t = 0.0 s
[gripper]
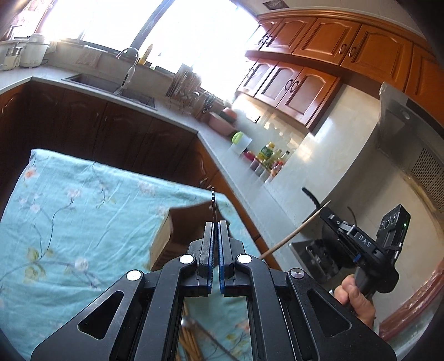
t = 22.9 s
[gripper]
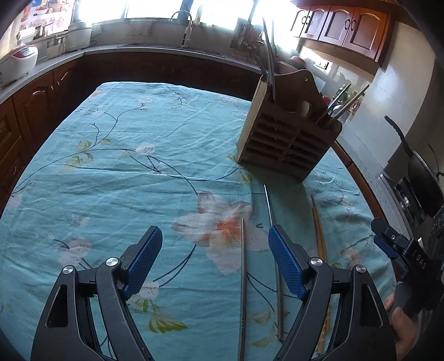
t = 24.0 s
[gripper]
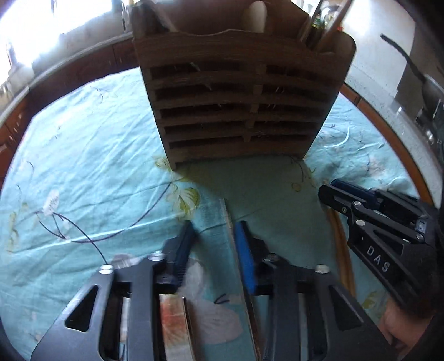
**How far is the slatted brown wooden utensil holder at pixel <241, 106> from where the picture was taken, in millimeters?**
108 mm

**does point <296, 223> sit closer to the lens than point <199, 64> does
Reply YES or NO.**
NO

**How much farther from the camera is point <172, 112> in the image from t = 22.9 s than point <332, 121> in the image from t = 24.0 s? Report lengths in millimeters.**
132 mm

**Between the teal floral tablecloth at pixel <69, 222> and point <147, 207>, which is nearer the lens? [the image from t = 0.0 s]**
the teal floral tablecloth at pixel <69, 222>

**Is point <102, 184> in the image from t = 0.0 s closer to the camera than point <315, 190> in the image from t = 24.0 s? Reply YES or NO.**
NO

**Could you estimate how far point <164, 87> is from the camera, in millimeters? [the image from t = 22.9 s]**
426 mm

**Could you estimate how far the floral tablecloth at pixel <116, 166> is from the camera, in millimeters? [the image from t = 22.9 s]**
209 mm

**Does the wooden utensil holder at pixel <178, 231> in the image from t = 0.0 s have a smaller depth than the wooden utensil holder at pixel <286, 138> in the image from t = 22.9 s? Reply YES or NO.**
NO

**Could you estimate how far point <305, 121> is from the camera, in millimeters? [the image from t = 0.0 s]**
851 mm

